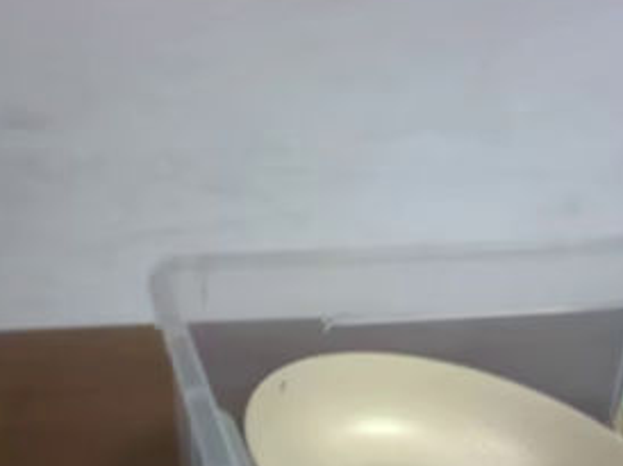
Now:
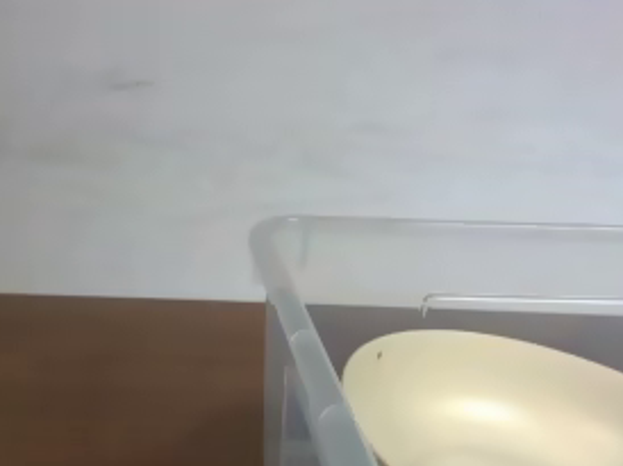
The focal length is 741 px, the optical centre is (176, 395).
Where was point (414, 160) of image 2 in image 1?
[311, 177]
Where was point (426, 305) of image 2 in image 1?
[328, 324]
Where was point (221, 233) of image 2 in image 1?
[131, 259]
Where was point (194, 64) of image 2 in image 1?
[89, 99]
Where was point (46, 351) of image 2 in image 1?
out of view
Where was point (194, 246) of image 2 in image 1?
[106, 274]
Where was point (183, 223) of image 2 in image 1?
[92, 253]
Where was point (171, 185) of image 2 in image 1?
[77, 217]
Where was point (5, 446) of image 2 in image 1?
out of view
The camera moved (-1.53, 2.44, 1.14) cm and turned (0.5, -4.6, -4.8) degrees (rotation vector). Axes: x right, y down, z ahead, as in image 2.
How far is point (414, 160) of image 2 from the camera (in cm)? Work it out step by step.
Same point in image 1: (311, 177)
Lens distortion: small
Without the rotation = (311, 177) rotated by (-0.5, 4.6, 4.8) degrees = (391, 195)
Shift in y = 195 − 160 = 35 px
Pixels from centre = 195 − 395 = -200 px
Depth = (focal length × move down − pixels from centre × move ahead) / shift = (741 × 2.44 − (-200) × 1.14) / 35 = (1808.04 − (-228)) / 35 = 2036.04 / 35 = 58.2 cm
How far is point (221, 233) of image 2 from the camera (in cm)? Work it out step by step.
Same point in image 1: (131, 259)
Lens distortion: small
Without the rotation = (131, 259) rotated by (-0.5, 4.6, 4.8) degrees = (202, 265)
Shift in y = 265 − 233 = 32 px
Pixels from centre = 265 − 395 = -130 px
Depth = (focal length × move down − pixels from centre × move ahead) / shift = (741 × 2.44 − (-130) × 1.14) / 32 = (1808.04 − (-148.2)) / 32 = 1956.24 / 32 = 61.1 cm
